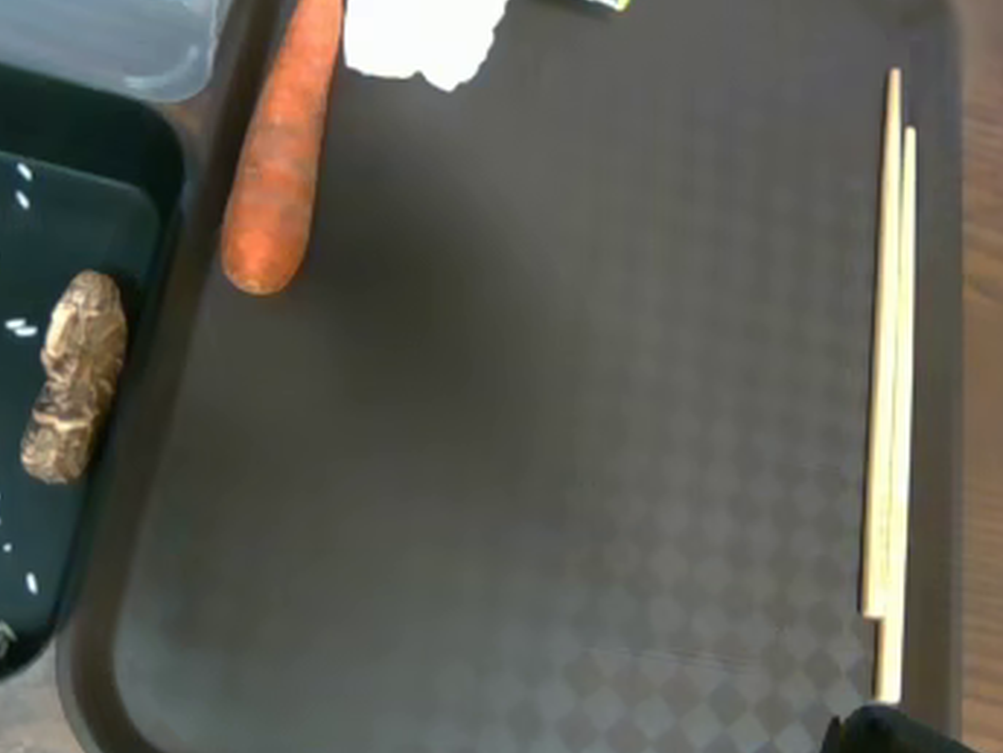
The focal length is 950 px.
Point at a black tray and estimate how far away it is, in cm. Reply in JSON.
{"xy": [467, 626], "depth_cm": 31.6}
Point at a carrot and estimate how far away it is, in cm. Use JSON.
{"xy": [278, 167], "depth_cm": 34.0}
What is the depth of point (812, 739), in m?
0.327
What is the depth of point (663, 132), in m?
0.383
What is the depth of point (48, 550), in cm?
29.8
